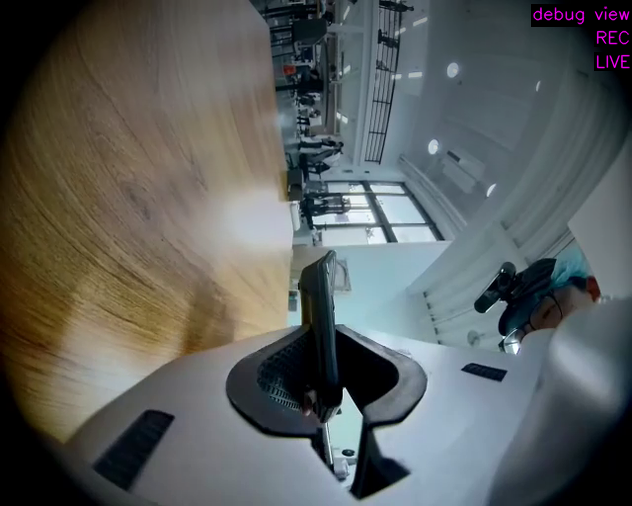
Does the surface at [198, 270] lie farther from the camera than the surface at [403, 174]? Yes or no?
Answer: No
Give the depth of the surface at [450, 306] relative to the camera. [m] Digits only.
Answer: 1.81
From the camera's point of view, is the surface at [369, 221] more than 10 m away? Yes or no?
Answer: No
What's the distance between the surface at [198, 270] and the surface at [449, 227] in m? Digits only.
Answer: 5.27
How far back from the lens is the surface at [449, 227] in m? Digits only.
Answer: 3.56
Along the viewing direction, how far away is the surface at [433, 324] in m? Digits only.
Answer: 2.18
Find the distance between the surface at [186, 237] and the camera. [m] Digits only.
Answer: 0.14
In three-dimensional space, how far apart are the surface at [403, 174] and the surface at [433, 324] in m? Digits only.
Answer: 5.91
